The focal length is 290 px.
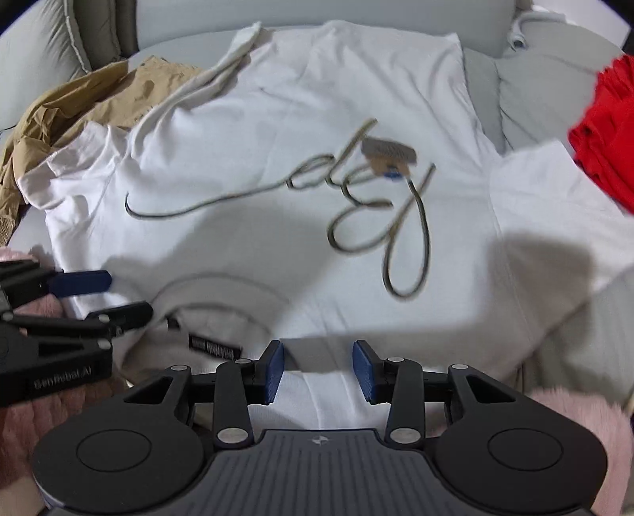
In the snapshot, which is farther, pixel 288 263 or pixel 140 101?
pixel 140 101

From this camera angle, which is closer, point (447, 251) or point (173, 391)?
point (173, 391)

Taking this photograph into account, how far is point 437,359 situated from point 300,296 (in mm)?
98

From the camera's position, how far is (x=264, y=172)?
0.814 ft

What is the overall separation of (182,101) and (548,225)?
0.445 meters

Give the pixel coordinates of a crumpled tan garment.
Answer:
(79, 115)

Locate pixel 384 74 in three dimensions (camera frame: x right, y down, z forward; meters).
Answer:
(0.085, -0.269, 0.319)

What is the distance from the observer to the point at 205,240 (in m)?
0.215

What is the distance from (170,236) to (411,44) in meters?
0.465

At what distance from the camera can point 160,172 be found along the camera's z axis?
0.842 feet

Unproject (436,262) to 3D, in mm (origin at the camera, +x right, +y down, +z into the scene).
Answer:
(82, -10, 199)

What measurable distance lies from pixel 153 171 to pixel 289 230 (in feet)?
0.570

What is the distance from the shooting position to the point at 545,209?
212mm

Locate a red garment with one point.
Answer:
(606, 139)

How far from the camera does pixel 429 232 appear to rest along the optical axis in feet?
0.689

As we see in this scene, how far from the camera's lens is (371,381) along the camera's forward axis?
97 mm

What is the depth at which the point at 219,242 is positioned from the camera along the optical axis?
0.213 meters

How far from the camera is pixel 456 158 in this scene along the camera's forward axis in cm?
25.0

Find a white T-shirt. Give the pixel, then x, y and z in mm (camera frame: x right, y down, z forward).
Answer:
(258,246), at (-46, -21, 210)

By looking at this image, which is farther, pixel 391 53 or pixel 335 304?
pixel 391 53
